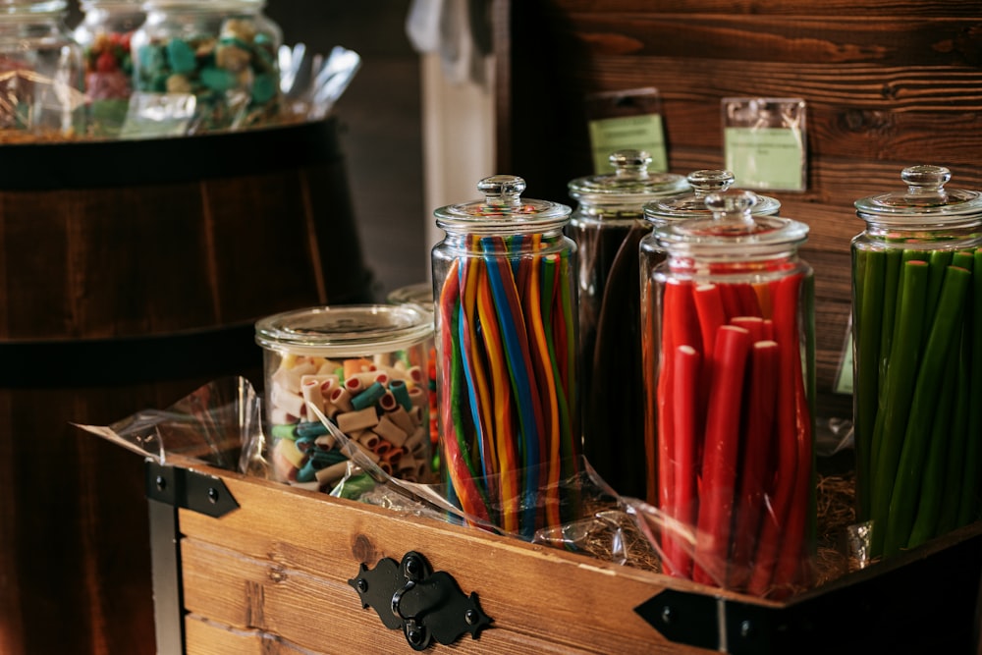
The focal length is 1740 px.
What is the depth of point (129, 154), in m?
1.510
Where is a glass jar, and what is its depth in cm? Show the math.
Pixel: (734, 397)
Endpoints: (725, 193), (742, 591)
Apparent span = √((742 − 725)² + (591 − 193)²) = 398 px
Actual span ≈ 25.4 cm
Depth = focal length × actual span ÷ apparent span = 1740 × 25.4 ÷ 398 = 111.0 cm
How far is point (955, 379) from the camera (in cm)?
117.3
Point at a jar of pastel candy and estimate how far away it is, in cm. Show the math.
Pixel: (346, 393)
Endpoints: (330, 491), (361, 304)
Apparent span = √((361 − 330)² + (491 − 304)²) = 190 px
Actual span ≈ 14.5 cm
Depth = focal length × actual span ÷ apparent span = 1740 × 14.5 ÷ 190 = 132.8 cm
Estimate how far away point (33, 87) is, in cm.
158.6
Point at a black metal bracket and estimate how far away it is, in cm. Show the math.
Pixel: (189, 490)
Endpoints: (146, 475), (238, 506)
Apparent span = √((238 − 146)² + (506 − 475)²) = 97 px
Actual span ≈ 7.4 cm
Depth = focal length × actual span ÷ apparent span = 1740 × 7.4 ÷ 97 = 132.7 cm
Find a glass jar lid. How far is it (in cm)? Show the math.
Pixel: (346, 330)
Endpoints: (255, 334), (432, 324)
Apparent span = √((432 − 255)² + (334 − 324)²) = 177 px
Actual span ≈ 13.8 cm
Depth = focal length × actual span ÷ apparent span = 1740 × 13.8 ÷ 177 = 135.7 cm
